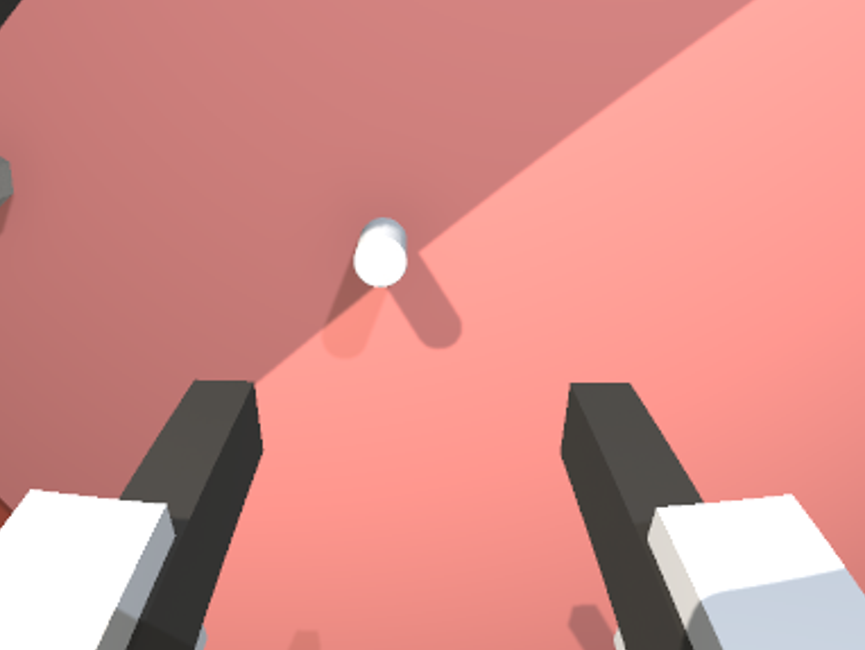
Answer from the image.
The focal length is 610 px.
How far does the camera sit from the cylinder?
26.9 centimeters.

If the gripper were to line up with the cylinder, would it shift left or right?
Left.

